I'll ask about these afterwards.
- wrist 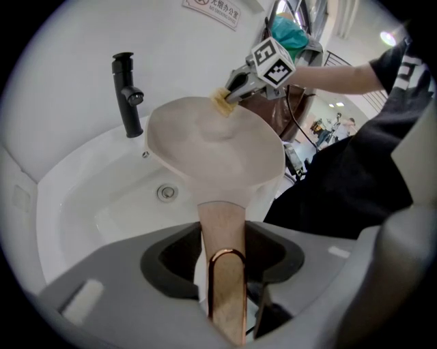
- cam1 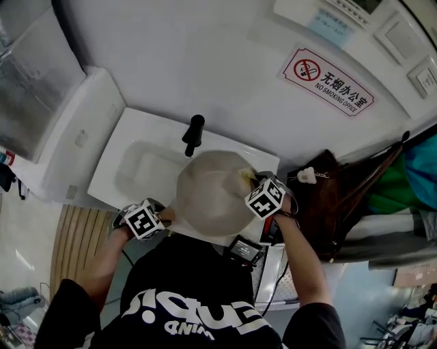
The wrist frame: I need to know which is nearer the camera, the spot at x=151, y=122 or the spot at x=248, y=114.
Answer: The spot at x=151, y=122
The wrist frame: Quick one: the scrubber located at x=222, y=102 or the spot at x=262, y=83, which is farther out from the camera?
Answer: The scrubber located at x=222, y=102
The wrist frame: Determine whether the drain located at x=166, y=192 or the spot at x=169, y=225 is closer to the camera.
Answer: The spot at x=169, y=225
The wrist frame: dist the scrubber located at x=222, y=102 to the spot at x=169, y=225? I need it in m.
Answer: 0.368 m
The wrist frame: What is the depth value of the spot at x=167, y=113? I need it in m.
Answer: 0.218 m
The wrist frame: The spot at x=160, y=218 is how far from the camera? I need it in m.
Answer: 0.246 m
